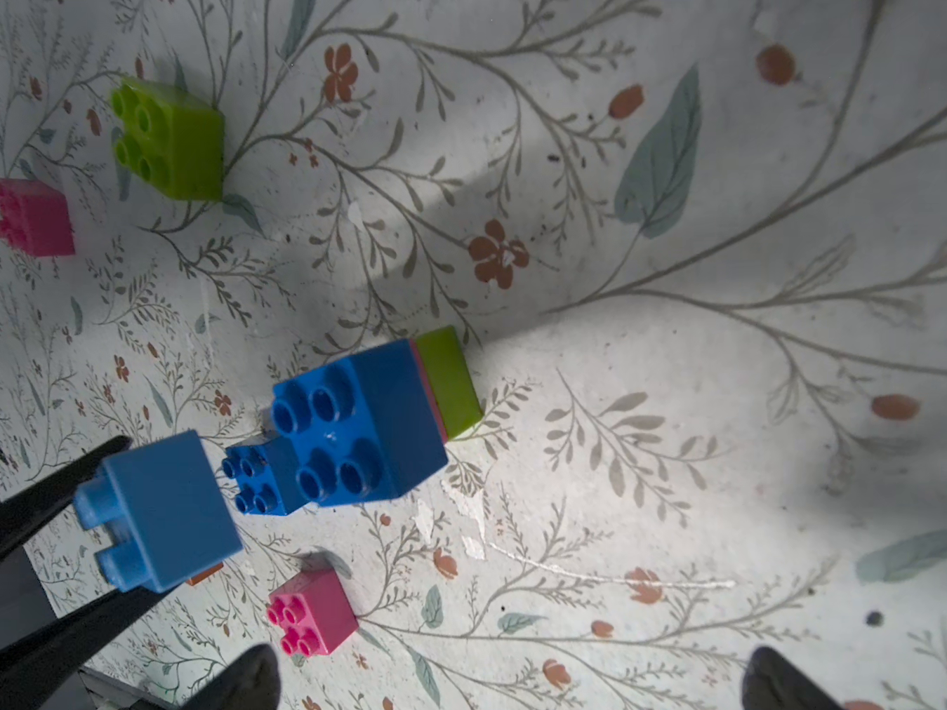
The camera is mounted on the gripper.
> What lateral direction in this image must the blue square lego brick at pixel (154, 497) travel to become aligned with the gripper?
Right.
> Which direction, right or left, takes the gripper farther from the lime green plastic brick at pixel (168, 146)?
Right.
> Would the gripper's fingertips be past the pink square plastic brick at pixel (33, 225) after a 0.09 metres push forward?
No.
> Quick question: up or down in the image to get the gripper closer to the pink square plastic brick at pixel (33, 225)?
Up.
> how far and which way, in camera directions (left/right, up/down, forward/back), is the pink square plastic brick at pixel (33, 225) from the blue square lego brick at pixel (154, 497)?
Left: 0.176 metres, up: 0.110 metres, forward: 0.144 metres.
